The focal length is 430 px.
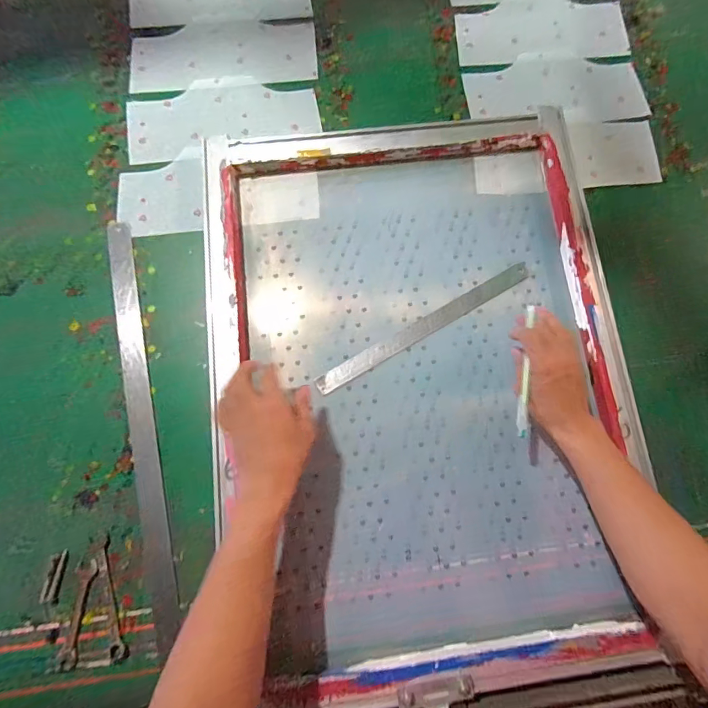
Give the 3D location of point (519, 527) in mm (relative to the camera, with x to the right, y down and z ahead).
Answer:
(210, 218, 508)

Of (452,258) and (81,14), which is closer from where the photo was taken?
(452,258)

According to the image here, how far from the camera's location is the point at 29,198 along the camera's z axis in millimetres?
682

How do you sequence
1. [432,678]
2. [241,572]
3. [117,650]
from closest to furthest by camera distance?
[241,572]
[432,678]
[117,650]

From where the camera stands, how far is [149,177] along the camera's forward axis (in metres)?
0.678

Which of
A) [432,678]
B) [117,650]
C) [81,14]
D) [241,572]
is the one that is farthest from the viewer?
[81,14]

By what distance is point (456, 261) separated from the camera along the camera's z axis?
604 mm

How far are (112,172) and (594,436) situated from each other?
745mm

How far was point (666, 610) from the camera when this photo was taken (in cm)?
35.2

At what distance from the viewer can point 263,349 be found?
596 mm

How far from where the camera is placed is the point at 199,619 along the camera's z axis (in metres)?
0.382

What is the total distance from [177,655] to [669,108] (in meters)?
0.933

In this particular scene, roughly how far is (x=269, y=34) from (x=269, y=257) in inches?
14.63

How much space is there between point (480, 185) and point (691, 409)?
0.446 m

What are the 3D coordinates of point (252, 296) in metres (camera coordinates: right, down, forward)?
(-0.134, -0.079, 0.618)

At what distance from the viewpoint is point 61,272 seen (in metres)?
0.656

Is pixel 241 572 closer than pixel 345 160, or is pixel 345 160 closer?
pixel 241 572

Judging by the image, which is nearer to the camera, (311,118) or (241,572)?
(241,572)

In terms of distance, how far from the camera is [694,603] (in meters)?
0.338

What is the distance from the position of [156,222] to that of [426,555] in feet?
1.915

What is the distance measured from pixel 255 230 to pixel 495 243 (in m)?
0.345

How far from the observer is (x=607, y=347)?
1.723 ft

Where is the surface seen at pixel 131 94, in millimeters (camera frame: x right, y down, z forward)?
(-331, -395, 718)
